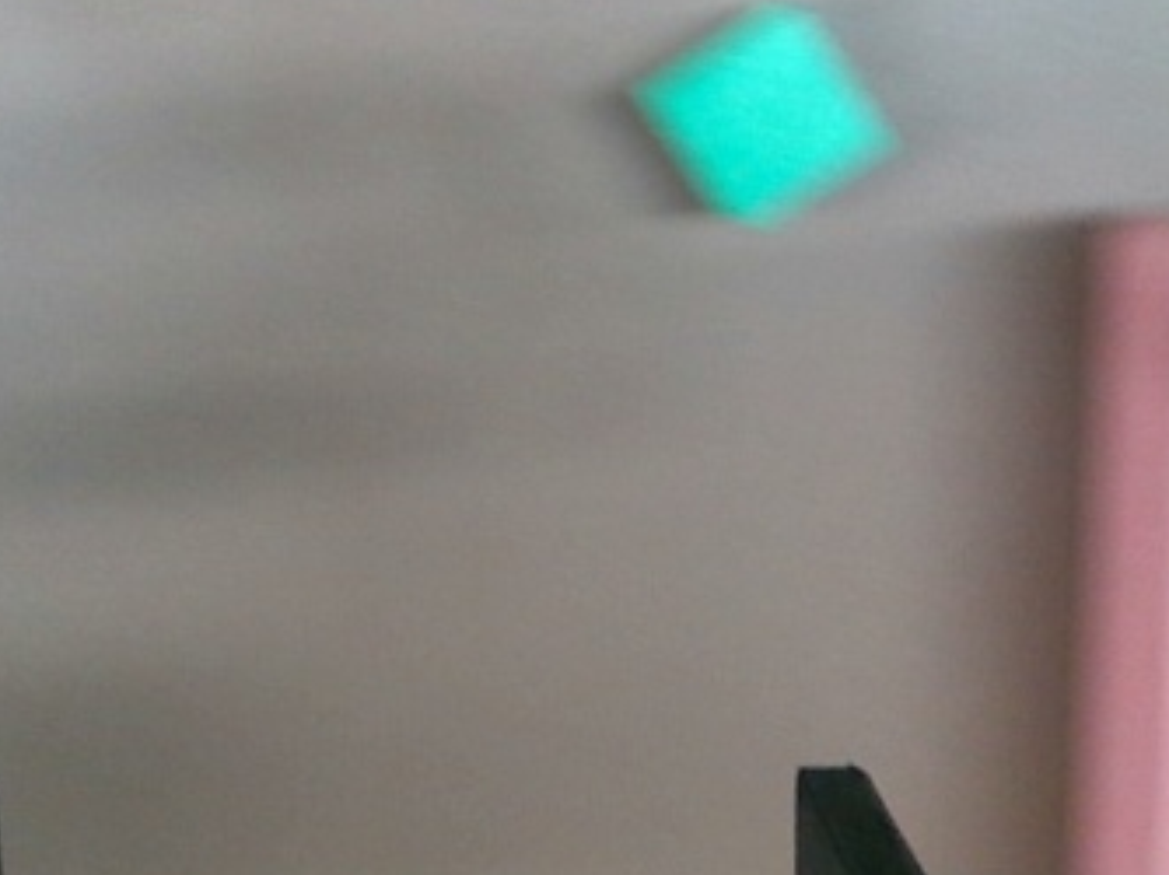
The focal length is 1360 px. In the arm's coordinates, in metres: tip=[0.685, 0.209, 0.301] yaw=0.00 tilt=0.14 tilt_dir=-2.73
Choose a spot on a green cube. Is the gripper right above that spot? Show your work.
Green cube: at (764, 113)
Going straight down, the gripper lands at: (557, 323)
Offset right in the picture ≈ 0.063 m
Offset up in the picture ≈ 0.071 m
Picture right, in the arm's axes = (cos(yaw), sin(yaw)) = (cos(0.00), sin(0.00)) = (1.000, 0.000)
Picture up, in the arm's axes = (-sin(yaw), cos(yaw)) = (0.000, 1.000)
Move = offset right × picture right + offset up × picture up = 0.063 × (1.000, 0.000) + 0.071 × (0.000, 1.000) = (0.063, 0.071) m
Goal = tip + move = (0.685, 0.209) + (0.063, 0.071) = (0.748, 0.280) m
Length of the move = √(0.063² + 0.071²) = 0.095 m
Lined up (within 0.02 m)? 0.095 ≥ 0.02, so no
